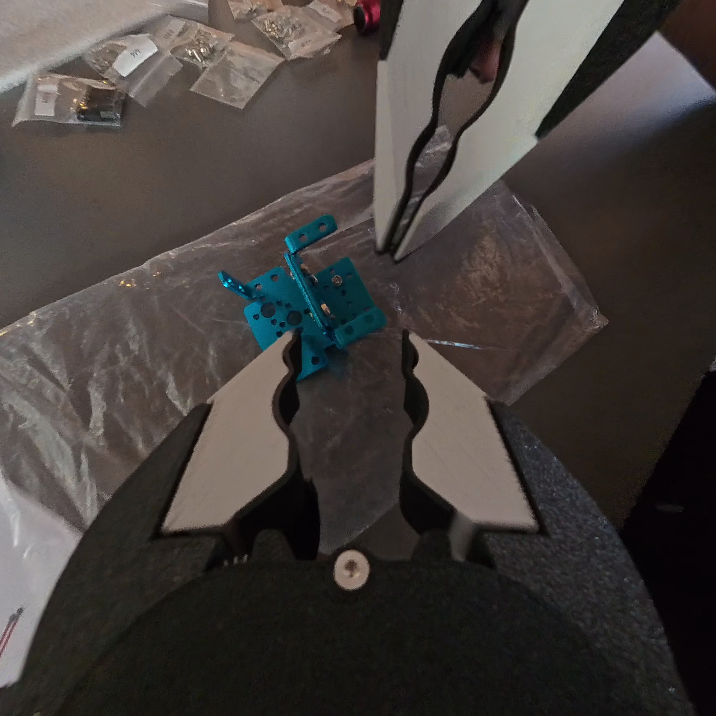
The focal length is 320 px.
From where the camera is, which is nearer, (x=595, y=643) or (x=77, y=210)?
(x=595, y=643)

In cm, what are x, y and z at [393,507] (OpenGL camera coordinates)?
(1.7, -6.9, -14.7)

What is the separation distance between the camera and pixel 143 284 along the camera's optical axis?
6.64 inches

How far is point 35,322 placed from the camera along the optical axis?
0.513ft

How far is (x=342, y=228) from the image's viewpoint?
19.2cm

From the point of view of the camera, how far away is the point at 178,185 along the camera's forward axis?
0.190 m

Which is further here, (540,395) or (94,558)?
(540,395)

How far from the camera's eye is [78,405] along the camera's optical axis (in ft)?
0.481

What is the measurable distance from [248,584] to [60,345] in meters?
0.170

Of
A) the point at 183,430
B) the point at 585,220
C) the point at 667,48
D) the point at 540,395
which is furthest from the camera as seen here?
the point at 667,48

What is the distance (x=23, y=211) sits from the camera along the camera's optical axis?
175 mm

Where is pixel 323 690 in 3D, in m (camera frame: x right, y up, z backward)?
(-0.004, -0.042, -0.039)

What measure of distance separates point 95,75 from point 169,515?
0.295 meters

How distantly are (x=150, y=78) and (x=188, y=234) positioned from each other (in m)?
0.122

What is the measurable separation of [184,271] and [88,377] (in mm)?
69

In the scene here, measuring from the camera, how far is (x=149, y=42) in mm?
208

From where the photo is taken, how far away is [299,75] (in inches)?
9.04

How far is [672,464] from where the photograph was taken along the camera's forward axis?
168mm

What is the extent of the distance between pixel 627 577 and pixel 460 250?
0.579ft

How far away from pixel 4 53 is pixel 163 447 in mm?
304

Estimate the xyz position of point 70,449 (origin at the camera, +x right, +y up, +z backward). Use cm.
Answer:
(-12.7, -4.1, -14.0)

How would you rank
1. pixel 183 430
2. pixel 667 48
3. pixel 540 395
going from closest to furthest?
pixel 183 430, pixel 540 395, pixel 667 48
